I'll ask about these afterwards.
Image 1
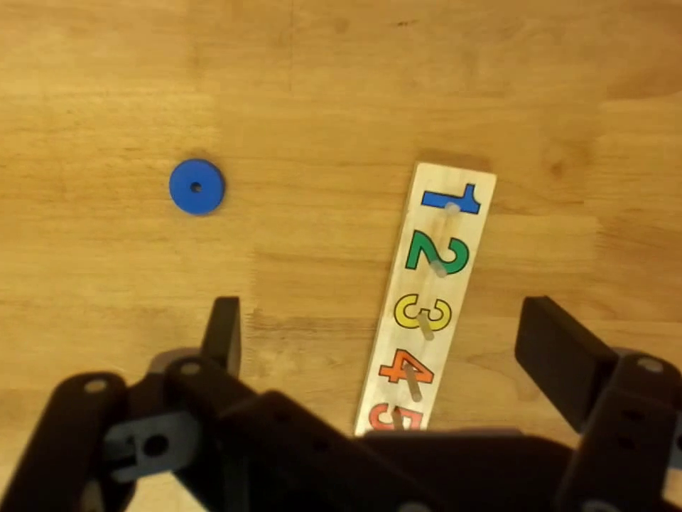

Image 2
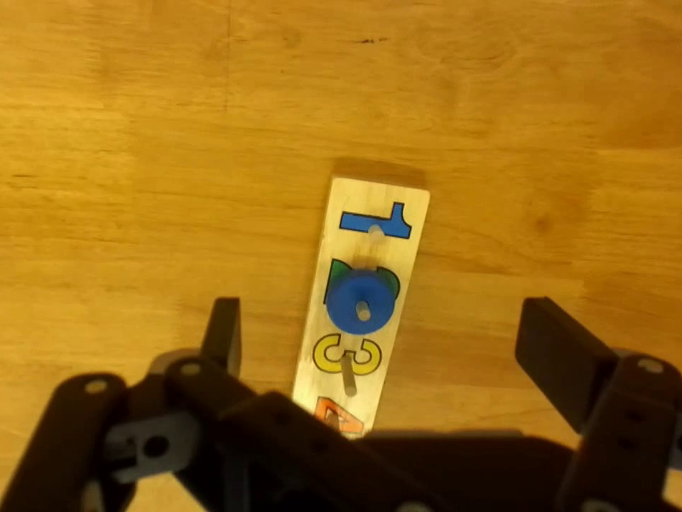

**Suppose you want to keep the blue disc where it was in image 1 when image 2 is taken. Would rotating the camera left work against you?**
yes

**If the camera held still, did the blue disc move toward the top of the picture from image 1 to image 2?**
no

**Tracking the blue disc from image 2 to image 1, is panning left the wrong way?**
no

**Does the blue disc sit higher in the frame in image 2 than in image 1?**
no

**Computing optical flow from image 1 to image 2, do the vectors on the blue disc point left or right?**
right

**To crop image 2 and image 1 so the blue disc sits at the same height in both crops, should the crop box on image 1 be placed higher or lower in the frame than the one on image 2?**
higher

